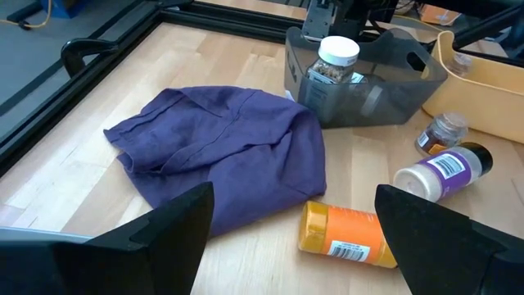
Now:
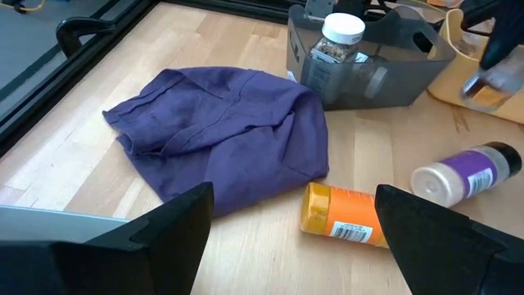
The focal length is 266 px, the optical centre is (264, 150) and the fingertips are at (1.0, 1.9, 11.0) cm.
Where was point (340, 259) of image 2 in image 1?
[338, 278]
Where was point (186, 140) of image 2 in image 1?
[185, 158]
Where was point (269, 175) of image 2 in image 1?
[268, 194]
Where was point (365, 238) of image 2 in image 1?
[363, 257]
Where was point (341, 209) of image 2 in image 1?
[339, 228]
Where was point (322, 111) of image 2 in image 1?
[319, 130]
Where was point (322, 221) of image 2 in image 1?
[320, 240]
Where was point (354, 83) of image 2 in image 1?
[350, 102]
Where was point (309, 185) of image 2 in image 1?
[306, 204]
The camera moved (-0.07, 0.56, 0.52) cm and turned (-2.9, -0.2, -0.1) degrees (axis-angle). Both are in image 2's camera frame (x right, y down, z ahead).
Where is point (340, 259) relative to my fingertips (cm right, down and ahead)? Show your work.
Match in image 1: (338, 278)
Lens distortion: small
With the camera's turn undone = (338, 278) rotated by (2.9, 0.2, 0.1) degrees = (337, 262)
Disparity in x = 337 − 340 = -3 px, too small to triangulate
Depth ≈ 25.1 cm
Right of the camera = (x − centre x) × depth ÷ focal length = (340 − 264) × 25.1 ÷ 266 = 7.2 cm
Down from the camera = (y − centre y) × depth ÷ focal length = (259 − 150) × 25.1 ÷ 266 = 10.3 cm
Offset = (right, down, depth) − fingertips = (7.2, 10.3, 25.1) − (1.0, 1.9, 11.0) = (6.2, 8.4, 14.1) cm
Is that point where the fingertips would close? no
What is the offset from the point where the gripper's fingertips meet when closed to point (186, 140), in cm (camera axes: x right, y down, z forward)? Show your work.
Match in image 1: (185, 158)
Lens distortion: small
With the camera's turn undone = (185, 158) rotated by (2.9, 0.2, 0.1) degrees = (186, 144)
Disparity in y = 144 − 140 = 4 px, too small to triangulate
Depth ≈ 29.6 cm
Right of the camera = (x − centre x) × depth ÷ focal length = (186 − 264) × 29.6 ÷ 266 = -8.7 cm
Down from the camera = (y − centre y) × depth ÷ focal length = (140 − 150) × 29.6 ÷ 266 = -1.1 cm
Offset = (right, down, depth) − fingertips = (-8.7, -1.1, 29.6) − (1.0, 1.9, 11.0) = (-9.7, -3.0, 18.6) cm
Is that point where the fingertips would close? no
